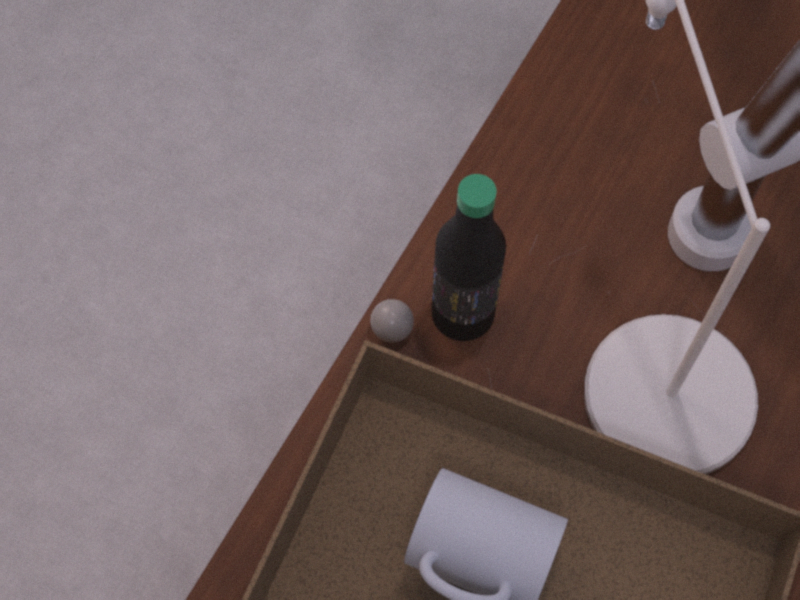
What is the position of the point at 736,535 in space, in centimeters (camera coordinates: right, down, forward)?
(29.3, 20.5, 114.4)

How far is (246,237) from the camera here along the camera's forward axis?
2.25 m

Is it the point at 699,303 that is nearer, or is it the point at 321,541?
the point at 321,541

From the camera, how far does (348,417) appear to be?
1.18m

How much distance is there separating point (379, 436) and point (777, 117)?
1.441 ft

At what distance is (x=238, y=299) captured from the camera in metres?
2.20

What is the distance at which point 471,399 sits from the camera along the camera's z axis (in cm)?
115.0

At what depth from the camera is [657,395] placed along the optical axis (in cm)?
118.6

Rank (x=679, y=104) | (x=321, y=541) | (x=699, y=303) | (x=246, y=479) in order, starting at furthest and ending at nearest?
(x=246, y=479) > (x=679, y=104) > (x=699, y=303) > (x=321, y=541)

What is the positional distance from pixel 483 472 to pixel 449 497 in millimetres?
102

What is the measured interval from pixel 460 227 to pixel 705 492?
31.1cm

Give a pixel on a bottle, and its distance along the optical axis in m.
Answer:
[468, 263], 1.086 m

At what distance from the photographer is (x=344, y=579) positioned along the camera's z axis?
1126 mm

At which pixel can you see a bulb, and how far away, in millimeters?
(658,12), 931 millimeters

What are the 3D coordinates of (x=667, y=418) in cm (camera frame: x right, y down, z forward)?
(24.0, 10.6, 117.7)

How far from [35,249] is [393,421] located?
4.045 feet

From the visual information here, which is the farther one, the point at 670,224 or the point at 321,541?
the point at 670,224

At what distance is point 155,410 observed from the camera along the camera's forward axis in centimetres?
211.6

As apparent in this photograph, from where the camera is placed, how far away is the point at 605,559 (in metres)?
1.13
